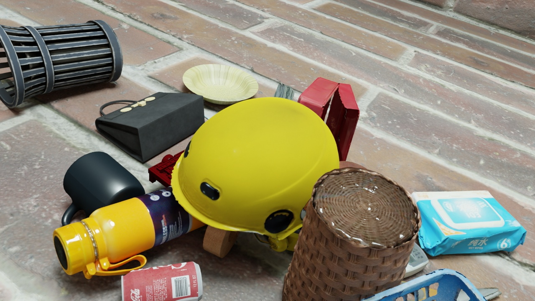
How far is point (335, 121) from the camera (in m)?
0.731
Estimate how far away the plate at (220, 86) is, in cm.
95.2
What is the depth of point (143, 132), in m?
0.759
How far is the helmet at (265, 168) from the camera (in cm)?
53.6
